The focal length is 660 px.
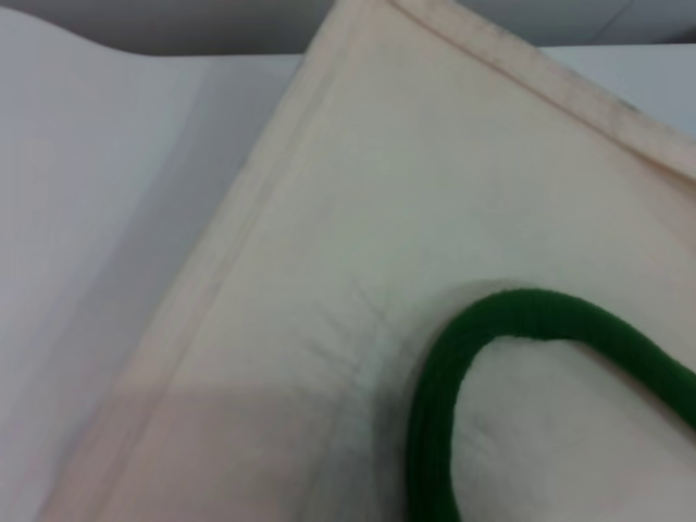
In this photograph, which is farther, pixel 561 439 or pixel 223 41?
pixel 223 41

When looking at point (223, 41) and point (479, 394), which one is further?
point (223, 41)

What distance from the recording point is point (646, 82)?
0.342 m

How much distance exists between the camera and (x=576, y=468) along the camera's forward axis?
0.206m

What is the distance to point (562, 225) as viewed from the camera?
0.225m

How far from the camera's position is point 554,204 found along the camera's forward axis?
0.743ft

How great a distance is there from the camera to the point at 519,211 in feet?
0.728

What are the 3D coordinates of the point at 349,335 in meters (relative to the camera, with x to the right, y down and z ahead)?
(0.003, 0.021, 0.190)

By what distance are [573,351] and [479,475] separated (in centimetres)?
5.4

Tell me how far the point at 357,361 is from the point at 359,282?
24 millimetres

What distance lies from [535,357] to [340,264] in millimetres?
71

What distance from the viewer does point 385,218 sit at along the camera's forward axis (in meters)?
0.205

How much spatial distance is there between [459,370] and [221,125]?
11.5 cm

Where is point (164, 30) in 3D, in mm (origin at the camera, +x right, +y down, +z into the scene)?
(-73, -97, 277)

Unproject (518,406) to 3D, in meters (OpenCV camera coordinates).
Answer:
(0.055, 0.044, 0.206)

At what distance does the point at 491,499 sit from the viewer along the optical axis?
194mm

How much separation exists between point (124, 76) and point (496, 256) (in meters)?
0.138

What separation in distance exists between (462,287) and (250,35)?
6.08 inches

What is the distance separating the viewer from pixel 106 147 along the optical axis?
0.698ft

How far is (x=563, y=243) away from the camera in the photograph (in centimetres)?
22.4
